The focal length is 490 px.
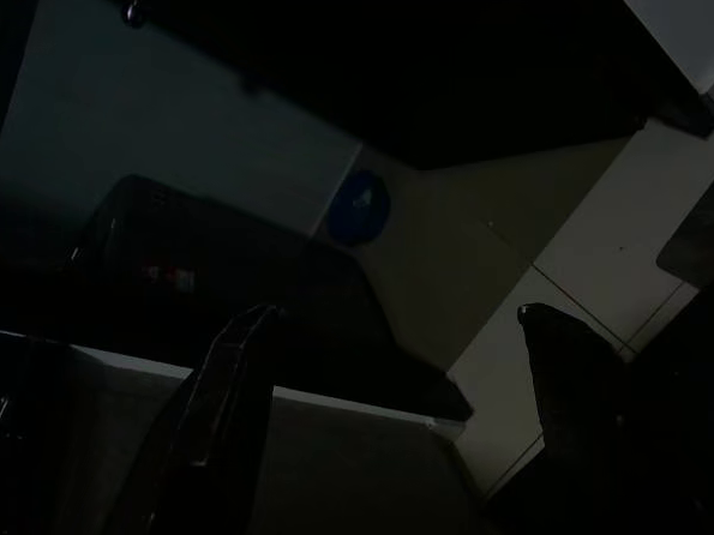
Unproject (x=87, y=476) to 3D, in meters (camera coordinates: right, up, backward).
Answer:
(-0.328, -0.255, -0.601)

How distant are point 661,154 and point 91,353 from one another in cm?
107.6

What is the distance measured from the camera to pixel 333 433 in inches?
34.62

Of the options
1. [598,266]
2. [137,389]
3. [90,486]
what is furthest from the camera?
[598,266]

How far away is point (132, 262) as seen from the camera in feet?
3.479

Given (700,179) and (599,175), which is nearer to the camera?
(700,179)

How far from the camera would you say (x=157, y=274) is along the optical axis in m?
1.074

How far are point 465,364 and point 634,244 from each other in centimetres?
46.2

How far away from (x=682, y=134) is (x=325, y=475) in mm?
908

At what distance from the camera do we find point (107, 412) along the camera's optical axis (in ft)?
2.263

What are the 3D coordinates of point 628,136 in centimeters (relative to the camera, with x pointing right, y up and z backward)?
(58.3, 28.3, -103.2)

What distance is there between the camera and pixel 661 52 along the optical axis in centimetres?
75.3

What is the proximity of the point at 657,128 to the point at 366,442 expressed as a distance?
2.776 ft

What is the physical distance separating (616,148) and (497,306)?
43.8 cm

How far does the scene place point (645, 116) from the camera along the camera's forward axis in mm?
963

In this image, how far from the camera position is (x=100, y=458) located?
62.8cm

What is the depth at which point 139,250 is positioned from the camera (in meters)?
1.110

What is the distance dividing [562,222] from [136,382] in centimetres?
91.8

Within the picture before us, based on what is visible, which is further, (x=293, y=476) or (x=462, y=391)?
(x=462, y=391)

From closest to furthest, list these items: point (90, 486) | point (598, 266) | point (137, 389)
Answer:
1. point (90, 486)
2. point (137, 389)
3. point (598, 266)

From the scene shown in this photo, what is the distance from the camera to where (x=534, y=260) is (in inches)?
43.91

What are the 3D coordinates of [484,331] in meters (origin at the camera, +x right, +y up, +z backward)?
(0.305, -0.153, -1.163)

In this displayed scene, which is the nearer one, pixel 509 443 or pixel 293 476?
pixel 293 476
